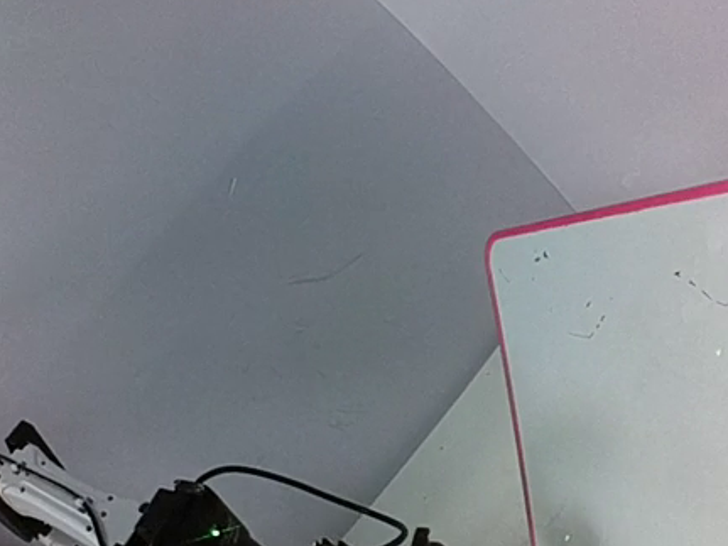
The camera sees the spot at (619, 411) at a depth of 31.0 cm.
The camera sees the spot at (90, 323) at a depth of 73.6 cm.
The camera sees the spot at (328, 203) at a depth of 84.2 cm.
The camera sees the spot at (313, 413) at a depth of 82.5 cm.
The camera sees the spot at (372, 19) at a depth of 87.3 cm.
